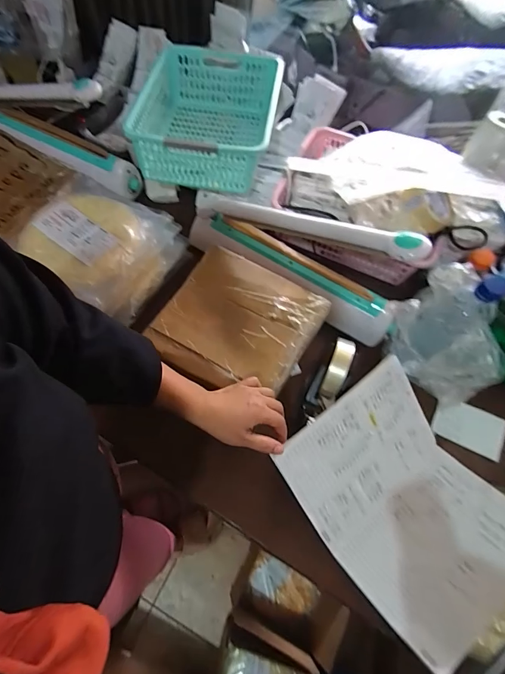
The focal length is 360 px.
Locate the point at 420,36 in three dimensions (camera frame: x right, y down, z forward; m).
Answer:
(0.592, -1.084, 1.442)

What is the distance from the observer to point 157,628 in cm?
103.2

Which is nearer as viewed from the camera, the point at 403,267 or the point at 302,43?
the point at 403,267

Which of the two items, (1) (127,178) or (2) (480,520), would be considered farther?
(1) (127,178)

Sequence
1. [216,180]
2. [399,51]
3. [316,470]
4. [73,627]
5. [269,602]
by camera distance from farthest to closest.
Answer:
[399,51] > [269,602] > [216,180] > [316,470] > [73,627]

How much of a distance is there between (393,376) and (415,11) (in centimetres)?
144.6

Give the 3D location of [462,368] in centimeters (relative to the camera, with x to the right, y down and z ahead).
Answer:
(30.8, 5.0, 57.8)

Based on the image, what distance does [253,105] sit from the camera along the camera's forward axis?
2.709 feet

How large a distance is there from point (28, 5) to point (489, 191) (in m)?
1.088

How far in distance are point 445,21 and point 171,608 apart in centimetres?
213.3

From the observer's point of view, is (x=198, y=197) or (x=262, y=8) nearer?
(x=198, y=197)

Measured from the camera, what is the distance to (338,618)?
95.6cm

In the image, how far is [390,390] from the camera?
56.6 cm

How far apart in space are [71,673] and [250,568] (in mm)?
1005

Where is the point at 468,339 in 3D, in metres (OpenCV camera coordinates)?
(0.301, 0.006, 0.553)

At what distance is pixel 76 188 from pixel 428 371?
698mm

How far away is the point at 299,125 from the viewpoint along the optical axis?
861mm

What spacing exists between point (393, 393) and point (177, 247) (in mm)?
461

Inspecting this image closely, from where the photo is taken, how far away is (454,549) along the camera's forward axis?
54.8 cm

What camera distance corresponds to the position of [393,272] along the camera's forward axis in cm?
72.2

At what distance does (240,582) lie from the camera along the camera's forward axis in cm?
99.5

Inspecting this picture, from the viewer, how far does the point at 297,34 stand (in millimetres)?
1372

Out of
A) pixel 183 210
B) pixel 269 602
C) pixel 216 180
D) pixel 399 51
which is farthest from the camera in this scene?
pixel 399 51
